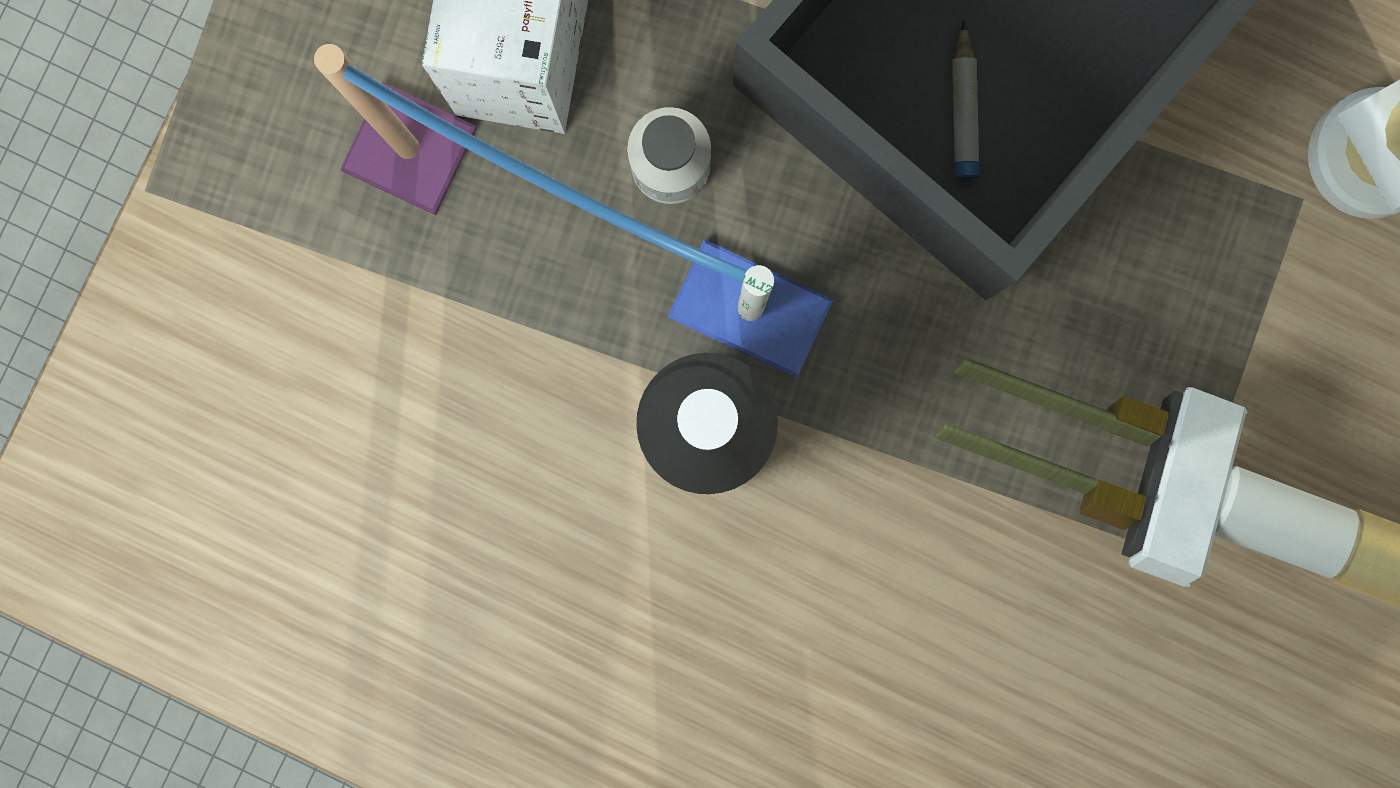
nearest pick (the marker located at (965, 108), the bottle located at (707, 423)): The bottle
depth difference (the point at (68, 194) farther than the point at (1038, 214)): 1.05 m
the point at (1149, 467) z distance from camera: 1.63 m
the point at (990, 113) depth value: 1.73 m
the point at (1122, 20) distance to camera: 1.73 m
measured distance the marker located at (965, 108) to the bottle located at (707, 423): 0.38 m
